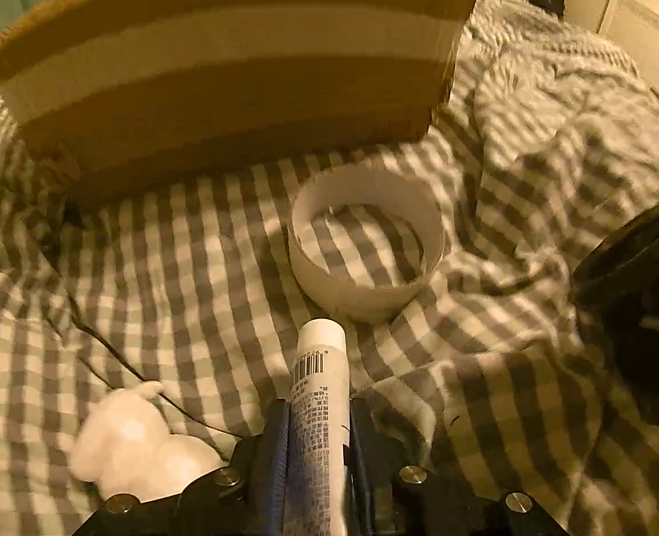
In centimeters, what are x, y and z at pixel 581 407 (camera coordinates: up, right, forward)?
(-4.8, 9.7, 10.1)

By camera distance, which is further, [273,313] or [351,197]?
[351,197]

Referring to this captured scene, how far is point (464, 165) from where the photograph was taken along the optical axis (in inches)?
9.67

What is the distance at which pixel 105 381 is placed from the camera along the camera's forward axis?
0.478ft

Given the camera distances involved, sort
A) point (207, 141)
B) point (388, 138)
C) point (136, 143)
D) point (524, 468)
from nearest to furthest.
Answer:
point (524, 468)
point (136, 143)
point (207, 141)
point (388, 138)

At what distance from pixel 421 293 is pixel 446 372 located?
5.3cm

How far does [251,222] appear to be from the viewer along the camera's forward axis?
205mm

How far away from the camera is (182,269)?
188 millimetres

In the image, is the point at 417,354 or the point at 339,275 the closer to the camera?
the point at 417,354

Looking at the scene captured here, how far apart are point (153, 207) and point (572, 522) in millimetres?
272

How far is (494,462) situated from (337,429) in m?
0.06

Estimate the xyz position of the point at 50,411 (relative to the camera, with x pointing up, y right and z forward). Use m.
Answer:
(-0.060, -0.127, 0.113)

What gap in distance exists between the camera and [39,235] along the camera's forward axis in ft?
0.55

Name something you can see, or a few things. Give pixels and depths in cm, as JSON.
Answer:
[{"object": "tube", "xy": [318, 444], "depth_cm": 9.3}]

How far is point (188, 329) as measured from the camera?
17.2 centimetres

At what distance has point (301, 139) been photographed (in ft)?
0.74

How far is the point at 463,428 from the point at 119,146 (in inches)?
8.65

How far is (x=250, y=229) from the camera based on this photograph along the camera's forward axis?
20.1cm
